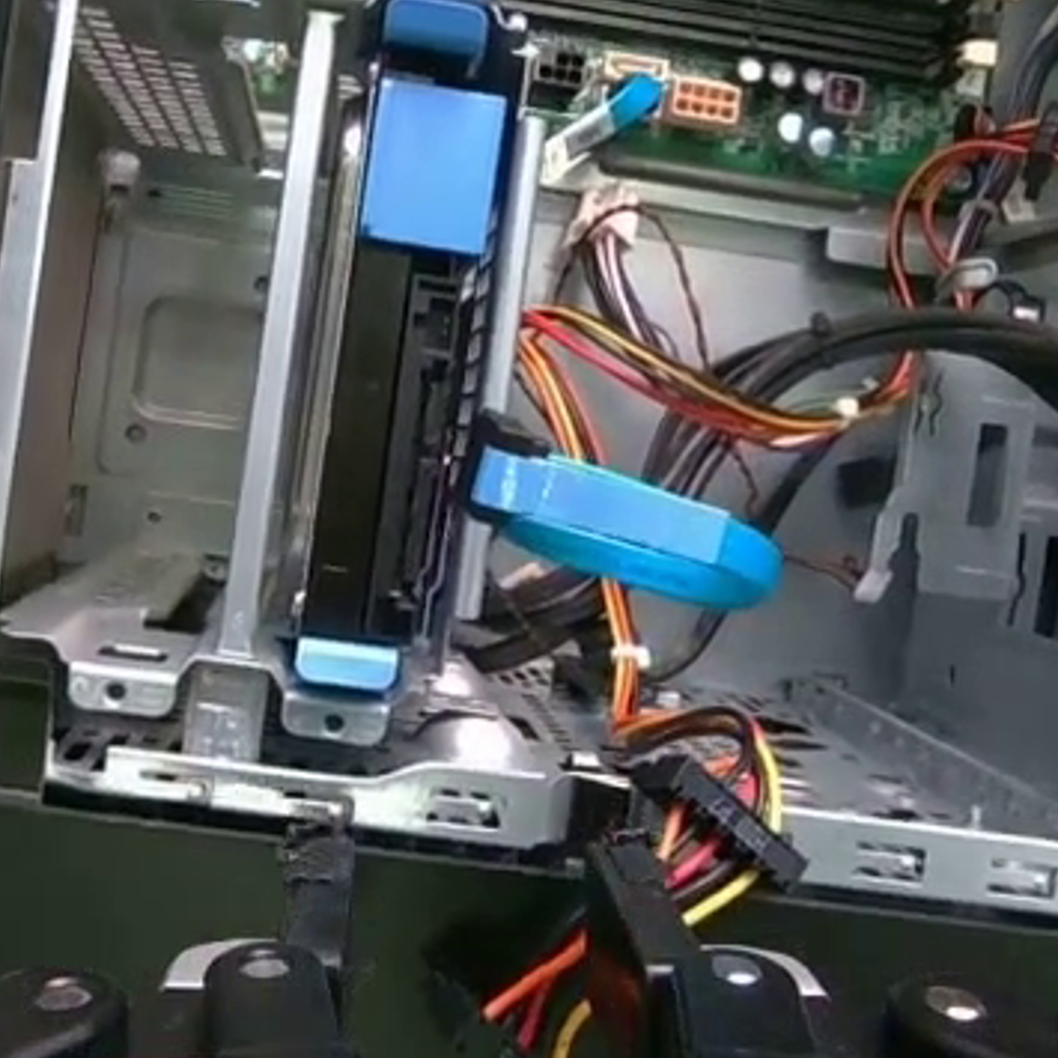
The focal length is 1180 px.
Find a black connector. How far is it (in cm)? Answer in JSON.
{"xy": [672, 776], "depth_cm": 17.4}
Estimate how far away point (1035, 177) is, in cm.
30.7
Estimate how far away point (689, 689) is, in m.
0.354
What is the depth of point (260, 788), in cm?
18.6
